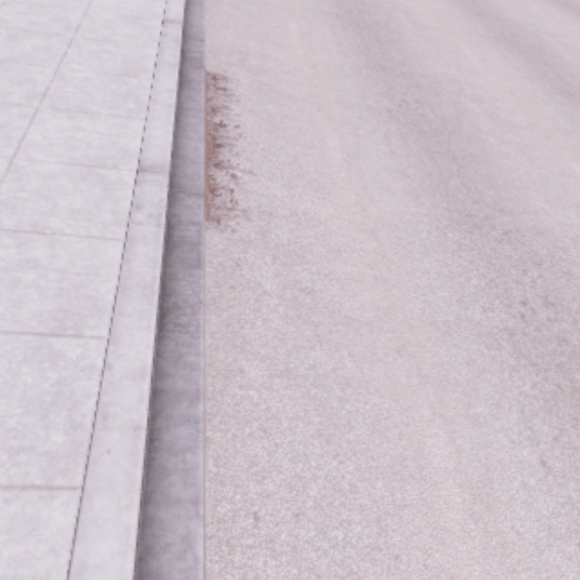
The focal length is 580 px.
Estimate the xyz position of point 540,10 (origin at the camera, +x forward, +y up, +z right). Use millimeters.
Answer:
(17169, 7802, 6982)

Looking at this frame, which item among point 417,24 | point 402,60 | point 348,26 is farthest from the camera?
point 417,24

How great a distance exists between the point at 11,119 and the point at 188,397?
4.28 metres

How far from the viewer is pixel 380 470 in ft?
13.6

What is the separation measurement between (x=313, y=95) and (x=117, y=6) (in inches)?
154

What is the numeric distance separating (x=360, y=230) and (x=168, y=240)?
7.16 ft

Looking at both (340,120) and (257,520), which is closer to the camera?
(257,520)

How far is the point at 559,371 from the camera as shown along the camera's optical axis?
210 inches

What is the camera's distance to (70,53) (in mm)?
8237

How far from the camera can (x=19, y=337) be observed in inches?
162

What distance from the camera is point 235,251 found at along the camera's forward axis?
19.1 ft

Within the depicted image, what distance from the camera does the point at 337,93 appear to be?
9592mm

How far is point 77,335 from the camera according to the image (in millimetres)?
4221

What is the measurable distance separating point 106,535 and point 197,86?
23.1 ft

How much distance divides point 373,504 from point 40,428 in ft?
7.38

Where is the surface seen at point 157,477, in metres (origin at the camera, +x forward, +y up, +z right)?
(3.68, -1.22, -0.87)

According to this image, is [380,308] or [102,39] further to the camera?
[102,39]

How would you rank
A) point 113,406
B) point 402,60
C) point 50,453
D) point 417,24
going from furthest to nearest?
1. point 417,24
2. point 402,60
3. point 113,406
4. point 50,453

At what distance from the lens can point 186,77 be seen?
29.0 feet

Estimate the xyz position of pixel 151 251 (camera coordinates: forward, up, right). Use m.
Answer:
(5.11, 0.33, -1.23)

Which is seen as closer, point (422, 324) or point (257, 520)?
point (257, 520)

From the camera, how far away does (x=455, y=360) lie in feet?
17.0

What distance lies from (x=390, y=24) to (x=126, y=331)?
11.4m
